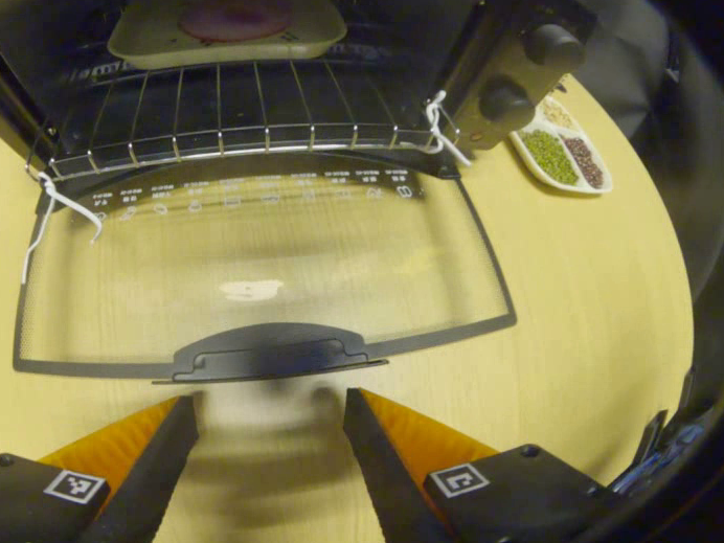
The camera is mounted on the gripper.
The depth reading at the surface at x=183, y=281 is 172 mm.
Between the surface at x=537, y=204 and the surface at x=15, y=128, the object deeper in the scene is the surface at x=537, y=204.
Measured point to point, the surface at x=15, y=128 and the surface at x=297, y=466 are 275 mm apart.
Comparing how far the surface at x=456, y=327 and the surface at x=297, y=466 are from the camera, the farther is the surface at x=456, y=327.
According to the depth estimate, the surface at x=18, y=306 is 131 mm from the camera.
